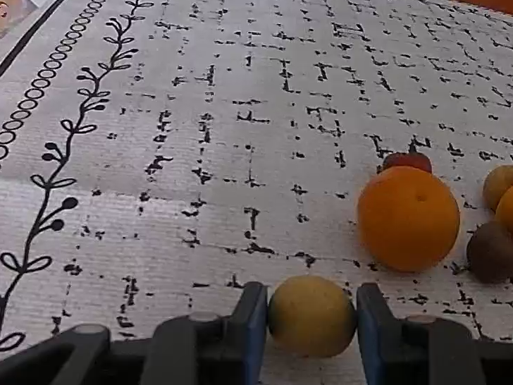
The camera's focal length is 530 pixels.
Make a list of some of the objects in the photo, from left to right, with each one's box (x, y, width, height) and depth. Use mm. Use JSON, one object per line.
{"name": "orange fruit", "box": [357, 166, 103, 106], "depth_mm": 195}
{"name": "red fruit", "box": [382, 152, 51, 22], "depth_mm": 243}

